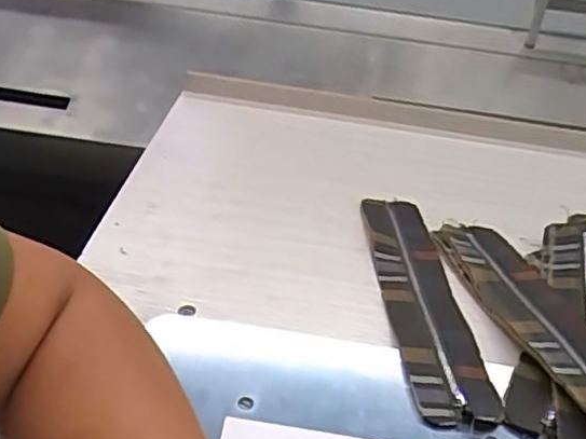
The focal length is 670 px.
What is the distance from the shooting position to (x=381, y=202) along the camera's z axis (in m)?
0.605

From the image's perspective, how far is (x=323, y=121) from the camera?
0.734m

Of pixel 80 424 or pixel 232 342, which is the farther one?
pixel 232 342

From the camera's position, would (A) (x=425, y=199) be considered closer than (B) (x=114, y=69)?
Yes

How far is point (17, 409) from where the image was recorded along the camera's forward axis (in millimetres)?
335

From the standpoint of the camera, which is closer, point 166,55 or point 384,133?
point 384,133

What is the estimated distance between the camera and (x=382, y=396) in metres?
0.411

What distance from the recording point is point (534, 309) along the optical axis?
486mm

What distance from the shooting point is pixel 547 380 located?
1.404ft

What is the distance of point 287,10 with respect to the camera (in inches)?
45.74

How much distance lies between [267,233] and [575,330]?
24.7cm

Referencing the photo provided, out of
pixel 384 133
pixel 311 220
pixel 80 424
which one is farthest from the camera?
pixel 384 133

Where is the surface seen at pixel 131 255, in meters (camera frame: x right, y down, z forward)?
(-0.122, 0.027, 0.506)

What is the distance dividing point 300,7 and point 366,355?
0.852 m

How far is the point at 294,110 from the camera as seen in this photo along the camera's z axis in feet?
2.478

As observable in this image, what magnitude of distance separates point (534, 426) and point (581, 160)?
0.451 m

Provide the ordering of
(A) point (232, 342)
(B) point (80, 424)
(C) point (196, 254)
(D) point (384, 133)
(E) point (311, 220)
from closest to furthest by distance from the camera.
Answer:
(B) point (80, 424)
(A) point (232, 342)
(C) point (196, 254)
(E) point (311, 220)
(D) point (384, 133)

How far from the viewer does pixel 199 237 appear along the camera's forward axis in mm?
539

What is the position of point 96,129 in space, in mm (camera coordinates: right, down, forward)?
(-284, -130, 971)

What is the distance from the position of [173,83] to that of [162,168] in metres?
0.448

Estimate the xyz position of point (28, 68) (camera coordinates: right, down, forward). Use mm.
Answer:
(-418, -239, 1062)

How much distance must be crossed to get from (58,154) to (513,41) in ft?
2.542

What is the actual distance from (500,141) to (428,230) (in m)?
0.227
